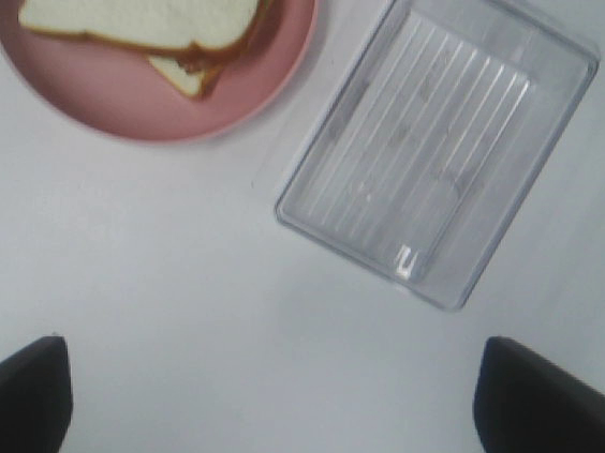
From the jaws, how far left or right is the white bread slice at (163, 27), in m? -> Left by 0.061 m
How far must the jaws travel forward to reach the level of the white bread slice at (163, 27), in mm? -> Approximately 244 mm
